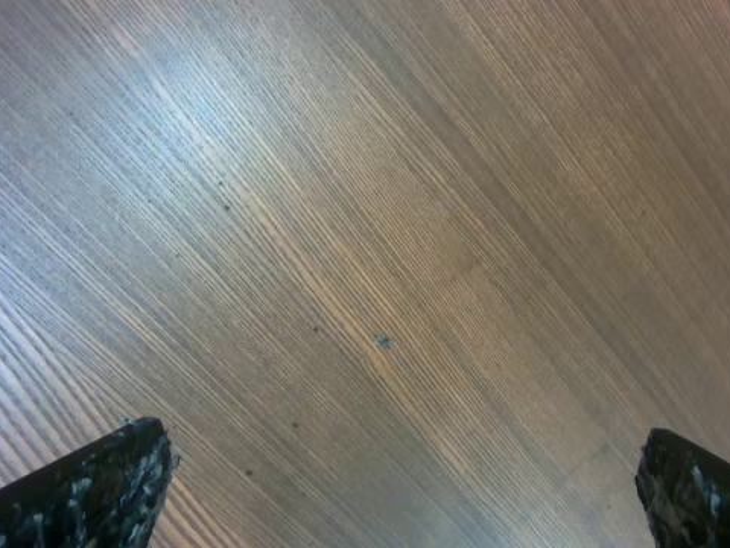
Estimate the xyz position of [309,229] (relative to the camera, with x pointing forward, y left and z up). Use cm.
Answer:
(30.0, 3.2, 2.7)

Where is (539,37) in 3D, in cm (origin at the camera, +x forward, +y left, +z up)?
(32.2, -11.8, 16.0)

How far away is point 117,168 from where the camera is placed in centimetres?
28.2

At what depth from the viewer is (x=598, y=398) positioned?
336 millimetres

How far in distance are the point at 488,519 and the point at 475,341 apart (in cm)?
12.2

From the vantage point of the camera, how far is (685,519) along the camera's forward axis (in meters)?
0.077

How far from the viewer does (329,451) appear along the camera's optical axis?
30.5 cm

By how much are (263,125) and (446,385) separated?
0.195 meters

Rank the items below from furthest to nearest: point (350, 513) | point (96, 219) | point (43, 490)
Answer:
point (350, 513) → point (96, 219) → point (43, 490)

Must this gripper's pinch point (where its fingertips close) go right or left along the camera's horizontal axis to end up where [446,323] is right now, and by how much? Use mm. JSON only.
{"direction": "right", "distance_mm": 45}

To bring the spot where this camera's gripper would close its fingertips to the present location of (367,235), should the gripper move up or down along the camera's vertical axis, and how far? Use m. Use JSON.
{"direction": "up", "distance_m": 0.058}

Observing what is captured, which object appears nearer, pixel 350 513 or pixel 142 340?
pixel 142 340

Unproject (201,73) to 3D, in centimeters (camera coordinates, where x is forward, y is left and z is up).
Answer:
(28.8, 9.1, 11.3)

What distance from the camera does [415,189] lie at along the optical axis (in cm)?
31.0

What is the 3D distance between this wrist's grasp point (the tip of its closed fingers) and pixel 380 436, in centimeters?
22.6

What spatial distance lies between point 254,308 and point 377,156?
11.8cm

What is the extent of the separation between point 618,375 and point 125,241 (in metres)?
0.331

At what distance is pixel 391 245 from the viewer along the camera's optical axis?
308 millimetres

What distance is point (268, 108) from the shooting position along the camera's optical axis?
0.965 feet

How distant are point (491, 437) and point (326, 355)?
0.411 feet

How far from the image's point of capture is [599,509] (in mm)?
339

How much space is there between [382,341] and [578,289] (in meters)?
0.143

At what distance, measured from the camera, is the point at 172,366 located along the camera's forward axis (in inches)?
11.38

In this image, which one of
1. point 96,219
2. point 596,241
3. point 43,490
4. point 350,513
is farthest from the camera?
point 596,241

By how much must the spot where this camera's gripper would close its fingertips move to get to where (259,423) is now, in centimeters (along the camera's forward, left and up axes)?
(20.3, 7.0, -5.5)

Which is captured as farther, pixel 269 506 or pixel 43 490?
pixel 269 506

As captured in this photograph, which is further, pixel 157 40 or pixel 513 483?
pixel 513 483
